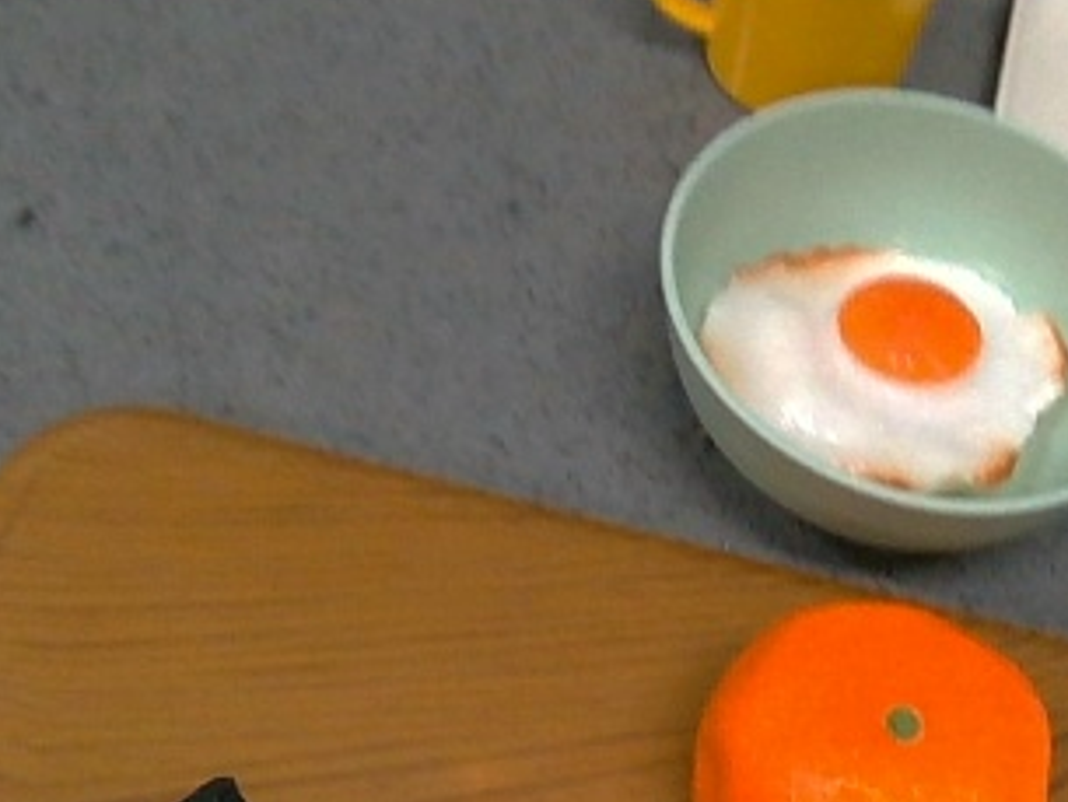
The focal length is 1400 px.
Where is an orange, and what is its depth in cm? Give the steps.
Position in the image: (877, 747)
Endpoints: (695, 780), (1048, 780)
Apparent span = 1048 - 695 = 353 px
True span ~ 7.0 cm
Distance = focal length * true span / apparent span = 1400 * 7.0 / 353 = 27.8 cm
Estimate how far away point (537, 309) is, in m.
0.395
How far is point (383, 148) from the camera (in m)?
0.420
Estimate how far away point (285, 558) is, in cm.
33.1
